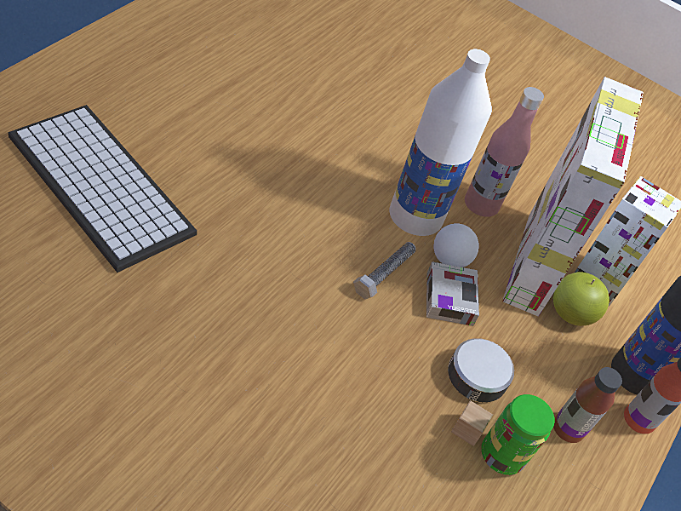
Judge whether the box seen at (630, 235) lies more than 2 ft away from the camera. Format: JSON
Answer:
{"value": true}
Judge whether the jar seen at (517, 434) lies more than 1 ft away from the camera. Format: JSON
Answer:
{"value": true}
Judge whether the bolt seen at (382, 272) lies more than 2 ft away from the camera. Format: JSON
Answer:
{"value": true}
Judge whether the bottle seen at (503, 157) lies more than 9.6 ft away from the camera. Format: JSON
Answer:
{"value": false}
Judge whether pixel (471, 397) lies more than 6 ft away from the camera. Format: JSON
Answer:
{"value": false}
